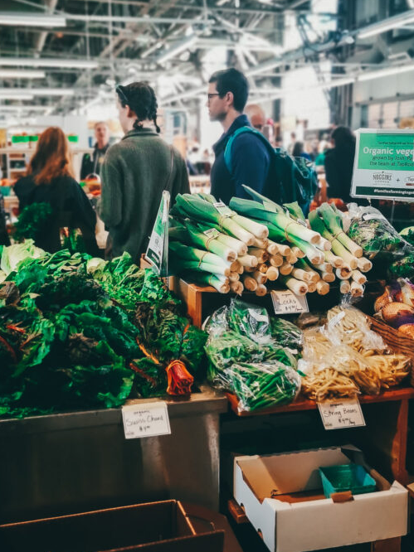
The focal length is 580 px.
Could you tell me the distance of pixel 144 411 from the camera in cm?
174

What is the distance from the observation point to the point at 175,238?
7.50 feet

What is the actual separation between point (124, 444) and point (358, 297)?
1011mm

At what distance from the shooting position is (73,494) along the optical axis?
1771 mm

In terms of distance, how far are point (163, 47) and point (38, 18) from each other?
905 centimetres

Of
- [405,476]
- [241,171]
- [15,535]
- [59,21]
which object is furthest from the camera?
[59,21]

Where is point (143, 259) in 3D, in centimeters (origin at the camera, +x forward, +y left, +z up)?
(238, 26, 7)

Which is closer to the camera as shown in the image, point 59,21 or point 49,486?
point 49,486

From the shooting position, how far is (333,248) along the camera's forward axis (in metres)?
2.10

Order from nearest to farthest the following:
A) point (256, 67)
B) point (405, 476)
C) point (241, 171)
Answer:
point (405, 476) < point (241, 171) < point (256, 67)

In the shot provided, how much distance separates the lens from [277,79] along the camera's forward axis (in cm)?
1893

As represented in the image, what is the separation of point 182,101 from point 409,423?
71.9 ft

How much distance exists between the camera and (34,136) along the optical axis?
305 inches

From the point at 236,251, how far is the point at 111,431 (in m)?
0.69

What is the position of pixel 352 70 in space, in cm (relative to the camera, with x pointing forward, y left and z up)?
(1526, -380, 542)

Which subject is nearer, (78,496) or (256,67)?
(78,496)

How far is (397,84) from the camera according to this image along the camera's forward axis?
46.1 feet

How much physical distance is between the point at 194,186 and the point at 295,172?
6.63 metres

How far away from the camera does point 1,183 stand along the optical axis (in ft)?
23.7

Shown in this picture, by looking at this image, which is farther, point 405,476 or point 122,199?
point 122,199

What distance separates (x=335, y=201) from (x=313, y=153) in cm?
1071

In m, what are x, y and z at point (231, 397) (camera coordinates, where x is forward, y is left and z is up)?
(1.84, -0.08, -0.38)

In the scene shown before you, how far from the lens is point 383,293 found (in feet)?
7.34
